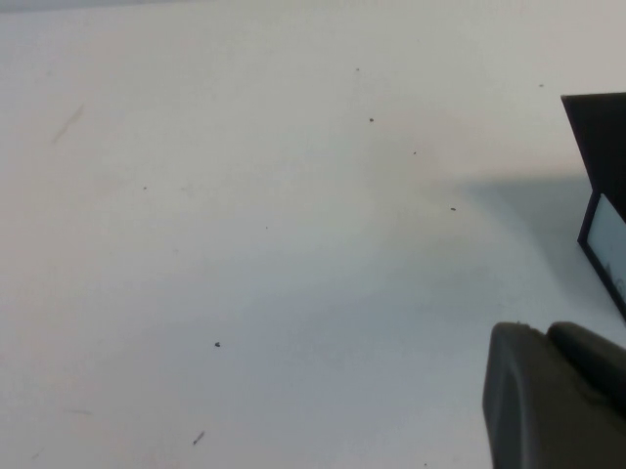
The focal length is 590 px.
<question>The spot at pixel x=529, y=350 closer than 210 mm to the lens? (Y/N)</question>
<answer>Y</answer>
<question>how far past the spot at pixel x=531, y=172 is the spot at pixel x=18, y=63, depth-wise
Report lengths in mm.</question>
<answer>approximately 196 mm</answer>
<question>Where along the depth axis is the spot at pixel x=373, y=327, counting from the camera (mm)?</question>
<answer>approximately 291 mm</answer>
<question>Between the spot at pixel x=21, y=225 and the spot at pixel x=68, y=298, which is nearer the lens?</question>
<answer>the spot at pixel x=68, y=298</answer>
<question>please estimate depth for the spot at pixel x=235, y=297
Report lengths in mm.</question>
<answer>approximately 314 mm</answer>
